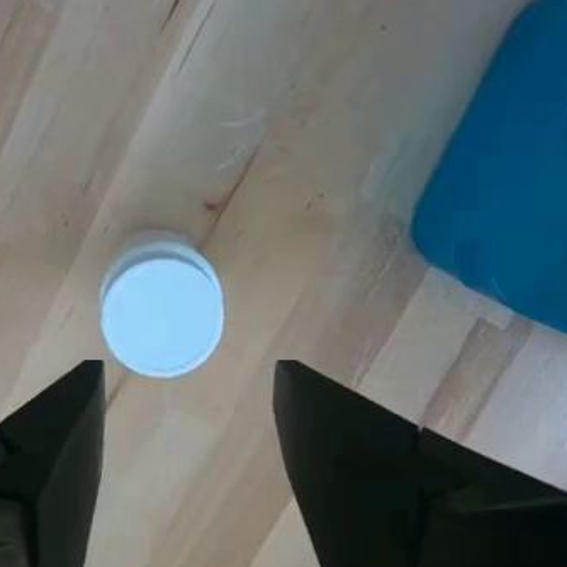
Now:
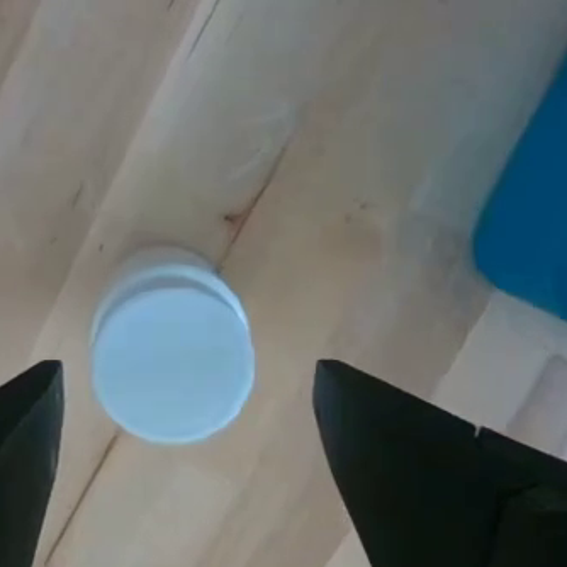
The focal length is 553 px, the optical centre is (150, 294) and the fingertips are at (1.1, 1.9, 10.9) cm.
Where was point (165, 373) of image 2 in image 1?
[158, 322]
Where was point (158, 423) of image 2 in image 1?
[153, 359]
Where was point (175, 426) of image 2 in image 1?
[165, 362]
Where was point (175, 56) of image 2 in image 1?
[167, 72]
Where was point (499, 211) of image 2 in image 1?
[432, 202]
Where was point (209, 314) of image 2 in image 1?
[191, 282]
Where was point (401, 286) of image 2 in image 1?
[352, 261]
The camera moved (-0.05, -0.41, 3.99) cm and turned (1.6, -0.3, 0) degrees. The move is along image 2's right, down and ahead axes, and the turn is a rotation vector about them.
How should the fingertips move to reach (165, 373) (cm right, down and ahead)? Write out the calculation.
In image 1: (158, 322)
Lens distortion: small
With the camera's turn undone = (158, 322) rotated by (-1.6, 0.3, 0) degrees = (161, 338)
Parallax in y = 338 - 373 = -35 px
Pixels from centre = 338 - 294 = 44 px
Depth = (focal length * move down - pixels from centre * move ahead) / parallax = (553 * (-0.41) - 44 * 3.99) / (-35) = (-226.73 - 175.56) / (-35) = -402.29 / (-35) = 11.5 cm
Right of the camera = (x - centre x) * depth / focal length = (165 - 150) * 11.5 / 553 = 0.3 cm
Down from the camera = (y - centre y) * depth / focal length = (373 - 294) * 11.5 / 553 = 1.6 cm
Offset = (right, down, depth) - fingertips = (0.3, 1.6, 11.5) - (1.1, 1.9, 10.9) = (-0.8, -0.3, 0.6) cm
Would closing now pinch that exact spot? maybe
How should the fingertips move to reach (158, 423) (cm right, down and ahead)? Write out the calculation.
In image 1: (153, 359)
Lens distortion: small
With the camera's turn undone = (153, 359) rotated by (-1.6, 0.3, 0) degrees = (156, 375)
Parallax in y = 375 - 423 = -48 px
Pixels from centre = 375 - 294 = 81 px
Depth = (focal length * move down - pixels from centre * move ahead) / parallax = (553 * (-0.41) - 81 * 3.99) / (-48) = (-226.73 - 323.19) / (-48) = -549.92 / (-48) = 11.5 cm
Right of the camera = (x - centre x) * depth / focal length = (158 - 150) * 11.5 / 553 = 0.2 cm
Down from the camera = (y - centre y) * depth / focal length = (423 - 294) * 11.5 / 553 = 2.7 cm
Offset = (right, down, depth) - fingertips = (0.2, 2.7, 11.5) - (1.1, 1.9, 10.9) = (-0.9, 0.8, 0.6) cm
Would closing now pinch that exact spot? maybe
